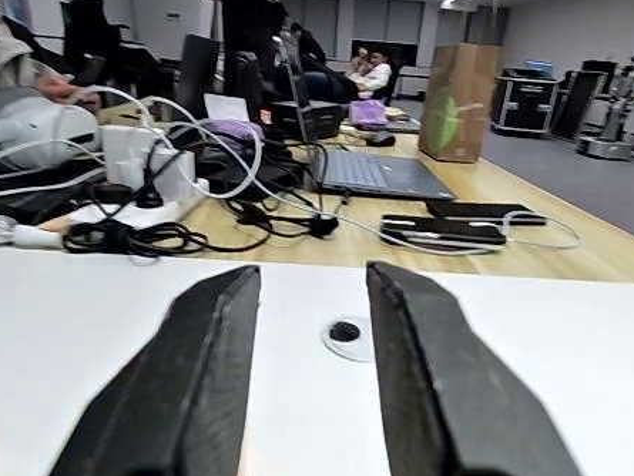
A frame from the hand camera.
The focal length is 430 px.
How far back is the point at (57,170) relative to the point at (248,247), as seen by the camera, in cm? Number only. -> 12.4
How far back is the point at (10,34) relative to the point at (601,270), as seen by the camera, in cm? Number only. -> 54.5
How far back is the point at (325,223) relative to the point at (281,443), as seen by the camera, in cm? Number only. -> 31.7
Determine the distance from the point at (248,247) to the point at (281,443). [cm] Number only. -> 28.7
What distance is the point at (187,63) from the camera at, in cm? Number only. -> 89.4
